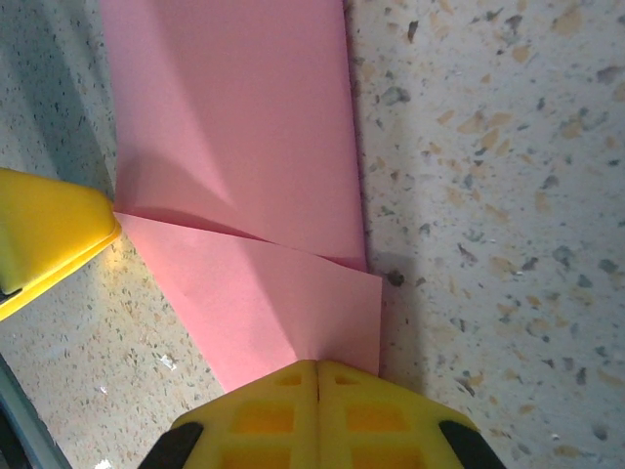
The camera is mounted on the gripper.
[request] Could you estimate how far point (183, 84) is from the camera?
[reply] 11 cm.
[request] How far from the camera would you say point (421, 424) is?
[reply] 6 cm.
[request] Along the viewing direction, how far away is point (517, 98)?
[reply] 6 cm.
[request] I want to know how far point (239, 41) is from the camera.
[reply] 9 cm.
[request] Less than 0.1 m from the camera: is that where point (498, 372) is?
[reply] Yes.
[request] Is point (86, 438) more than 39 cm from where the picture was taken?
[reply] No.
